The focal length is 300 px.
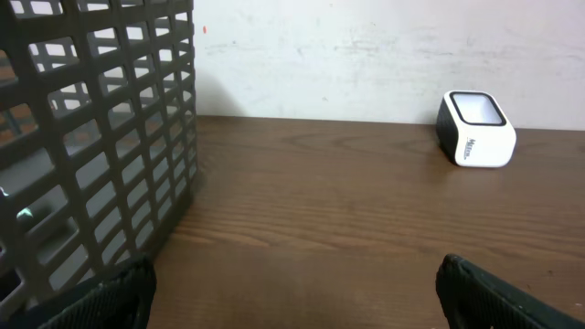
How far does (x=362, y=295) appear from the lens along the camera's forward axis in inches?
10.71

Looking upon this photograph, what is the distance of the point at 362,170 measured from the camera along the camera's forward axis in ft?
1.476

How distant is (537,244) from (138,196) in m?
0.425

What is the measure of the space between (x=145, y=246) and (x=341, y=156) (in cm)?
31.2

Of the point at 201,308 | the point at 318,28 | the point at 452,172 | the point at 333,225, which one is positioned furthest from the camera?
the point at 318,28

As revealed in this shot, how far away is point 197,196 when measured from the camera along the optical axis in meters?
0.389

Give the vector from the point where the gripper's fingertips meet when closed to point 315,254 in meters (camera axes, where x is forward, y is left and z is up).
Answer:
(0.216, -0.023, -0.060)

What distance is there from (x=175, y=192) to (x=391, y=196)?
0.887 feet

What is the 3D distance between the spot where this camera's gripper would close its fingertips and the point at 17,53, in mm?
147

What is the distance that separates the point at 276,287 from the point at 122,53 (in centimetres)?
22.7

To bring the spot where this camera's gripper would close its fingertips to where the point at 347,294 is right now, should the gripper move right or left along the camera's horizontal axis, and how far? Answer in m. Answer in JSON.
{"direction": "right", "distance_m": 0.050}

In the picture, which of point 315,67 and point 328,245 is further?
point 315,67

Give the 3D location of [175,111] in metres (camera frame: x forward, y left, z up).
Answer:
(0.289, 0.117, 0.052)

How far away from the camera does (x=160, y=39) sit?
0.240 m

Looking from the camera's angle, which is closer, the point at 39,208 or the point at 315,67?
the point at 39,208

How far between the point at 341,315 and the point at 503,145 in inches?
14.50

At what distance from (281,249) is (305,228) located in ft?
0.138

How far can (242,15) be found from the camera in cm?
51.2

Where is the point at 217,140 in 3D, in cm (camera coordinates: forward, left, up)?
(52.2, 13.6, 4.4)

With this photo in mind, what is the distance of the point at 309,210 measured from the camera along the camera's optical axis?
0.371m

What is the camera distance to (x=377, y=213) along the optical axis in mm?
368

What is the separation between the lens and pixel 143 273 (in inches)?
3.68

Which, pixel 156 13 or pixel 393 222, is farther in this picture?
pixel 393 222

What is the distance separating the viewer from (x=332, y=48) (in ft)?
1.739

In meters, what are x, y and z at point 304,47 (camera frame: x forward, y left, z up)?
(0.531, -0.019, 0.212)

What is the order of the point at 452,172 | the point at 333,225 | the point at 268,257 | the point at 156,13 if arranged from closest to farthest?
the point at 156,13, the point at 268,257, the point at 333,225, the point at 452,172

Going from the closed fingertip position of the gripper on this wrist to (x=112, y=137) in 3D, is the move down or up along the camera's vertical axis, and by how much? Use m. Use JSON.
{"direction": "up", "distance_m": 0.052}
